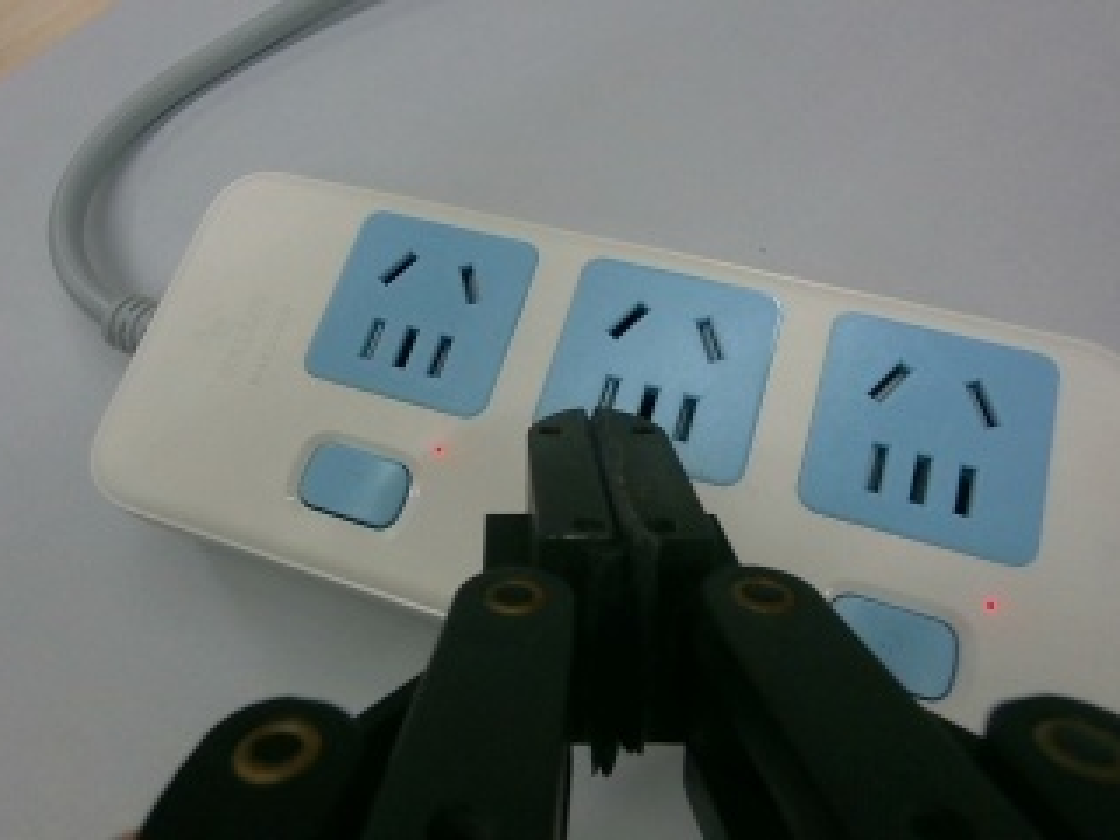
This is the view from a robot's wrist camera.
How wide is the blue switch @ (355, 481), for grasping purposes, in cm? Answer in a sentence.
It measures about 1.1 cm.
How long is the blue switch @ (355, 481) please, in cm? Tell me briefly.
Best guess, 1.8 cm.
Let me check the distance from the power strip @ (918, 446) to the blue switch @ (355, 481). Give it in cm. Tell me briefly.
Roughly 8.8 cm in a straight line.
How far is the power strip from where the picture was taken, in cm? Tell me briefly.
Looks like 11.5 cm.
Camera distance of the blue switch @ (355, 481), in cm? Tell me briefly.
12.4 cm, roughly.
